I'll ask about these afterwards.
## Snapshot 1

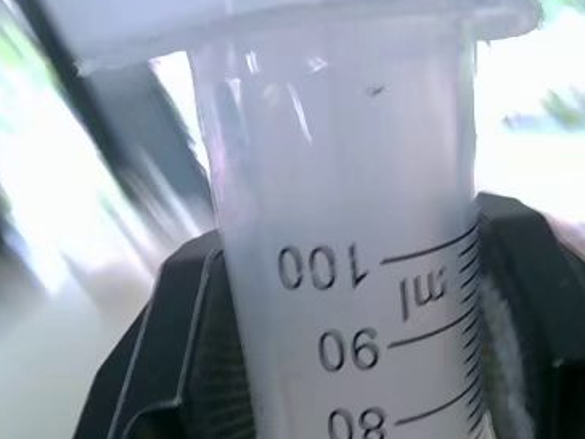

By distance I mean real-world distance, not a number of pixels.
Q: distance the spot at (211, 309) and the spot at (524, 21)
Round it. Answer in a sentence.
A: The distance of the spot at (211, 309) from the spot at (524, 21) is about 5 centimeters.
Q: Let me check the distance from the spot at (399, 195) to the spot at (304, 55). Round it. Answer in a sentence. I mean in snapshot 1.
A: The 3D distance between the spot at (399, 195) and the spot at (304, 55) comes to 2 centimeters.
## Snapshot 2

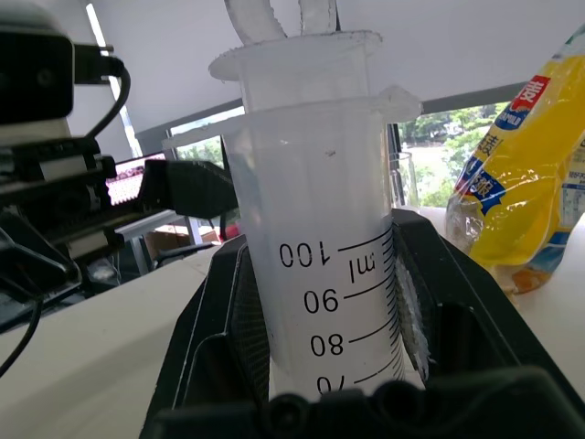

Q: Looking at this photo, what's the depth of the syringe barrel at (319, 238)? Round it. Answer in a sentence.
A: The distance from the camera to the syringe barrel at (319, 238) is 7 centimeters.
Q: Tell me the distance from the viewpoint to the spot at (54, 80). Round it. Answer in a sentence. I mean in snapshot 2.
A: The depth of the spot at (54, 80) is 14 centimeters.
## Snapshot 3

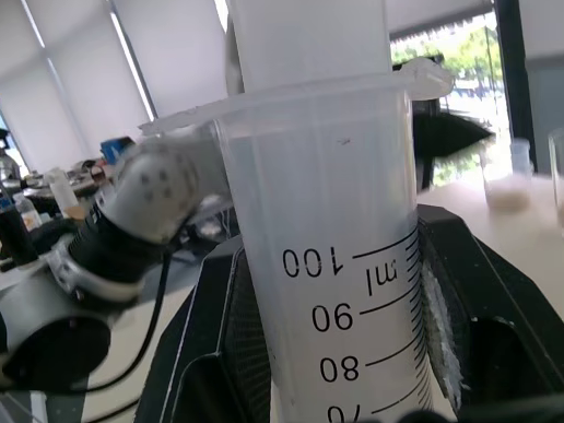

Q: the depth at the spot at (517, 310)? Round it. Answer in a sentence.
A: The range from the camera to the spot at (517, 310) is 6 centimeters.
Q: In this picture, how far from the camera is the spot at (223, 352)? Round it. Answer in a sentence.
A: From where the picture was taken, the spot at (223, 352) is about 6 centimeters away.
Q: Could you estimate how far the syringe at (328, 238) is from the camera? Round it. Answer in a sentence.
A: The z-distance from the camera to the syringe at (328, 238) is 7 centimeters.
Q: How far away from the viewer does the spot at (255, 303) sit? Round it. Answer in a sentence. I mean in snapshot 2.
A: The spot at (255, 303) sits 8 centimeters from the camera.
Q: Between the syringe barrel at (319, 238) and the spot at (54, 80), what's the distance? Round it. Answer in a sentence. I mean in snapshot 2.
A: The 3D distance between the syringe barrel at (319, 238) and the spot at (54, 80) comes to 14 centimeters.
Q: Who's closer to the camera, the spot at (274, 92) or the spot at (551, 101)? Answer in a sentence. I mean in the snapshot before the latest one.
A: When the spot at (274, 92) and the spot at (551, 101) are compared by distance to the camera, the closer is the spot at (274, 92).
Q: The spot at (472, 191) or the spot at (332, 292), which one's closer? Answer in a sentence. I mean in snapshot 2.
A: Of the spot at (332, 292) and the spot at (472, 191), the camera is closer to the spot at (332, 292).
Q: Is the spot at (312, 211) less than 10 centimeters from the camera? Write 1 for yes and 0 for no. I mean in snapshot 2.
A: 1
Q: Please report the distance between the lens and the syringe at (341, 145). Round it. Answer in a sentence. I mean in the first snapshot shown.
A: Relative to the camera, the syringe at (341, 145) sits at a depth of 7 centimeters.
